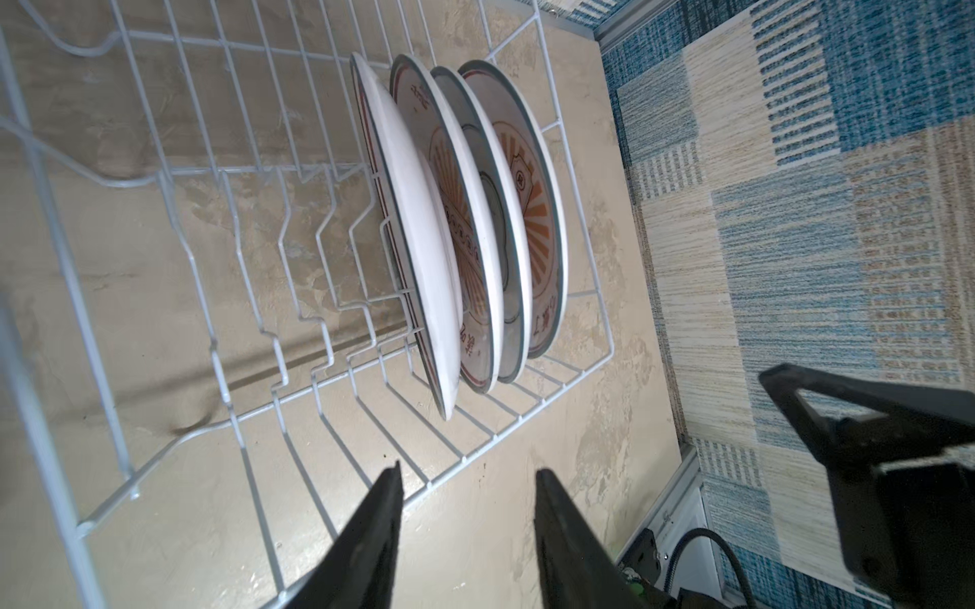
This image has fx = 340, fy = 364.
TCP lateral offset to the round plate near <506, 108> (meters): right by 0.02
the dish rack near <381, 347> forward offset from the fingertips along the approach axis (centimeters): 18
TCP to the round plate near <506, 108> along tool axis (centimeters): 14
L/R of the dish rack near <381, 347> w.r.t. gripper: left
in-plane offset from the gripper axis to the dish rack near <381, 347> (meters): left by 0.08 / down by 0.08
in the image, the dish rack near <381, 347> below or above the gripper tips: above
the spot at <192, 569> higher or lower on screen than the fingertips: lower
